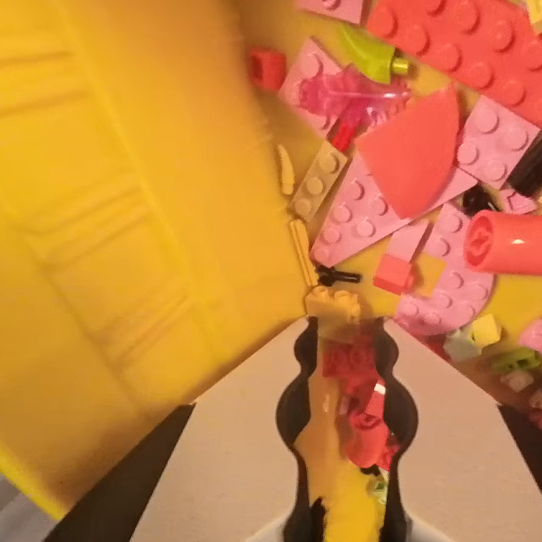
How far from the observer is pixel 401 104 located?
11.3 cm

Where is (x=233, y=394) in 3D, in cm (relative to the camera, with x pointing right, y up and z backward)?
(-0.8, -2.9, -9.8)

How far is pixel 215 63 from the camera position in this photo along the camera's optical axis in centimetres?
12.2

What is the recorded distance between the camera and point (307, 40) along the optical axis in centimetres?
11.9

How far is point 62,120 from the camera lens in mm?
93

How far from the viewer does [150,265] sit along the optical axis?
105 mm

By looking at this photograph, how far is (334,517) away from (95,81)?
17.3 cm

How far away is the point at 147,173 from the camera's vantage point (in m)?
0.11

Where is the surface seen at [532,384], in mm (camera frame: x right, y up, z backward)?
(90, -39, -131)

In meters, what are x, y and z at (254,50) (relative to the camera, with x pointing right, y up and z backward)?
(-0.002, 0.053, -0.126)

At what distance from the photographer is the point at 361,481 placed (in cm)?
19.3

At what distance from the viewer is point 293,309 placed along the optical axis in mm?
146

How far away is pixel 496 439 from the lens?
7.4cm
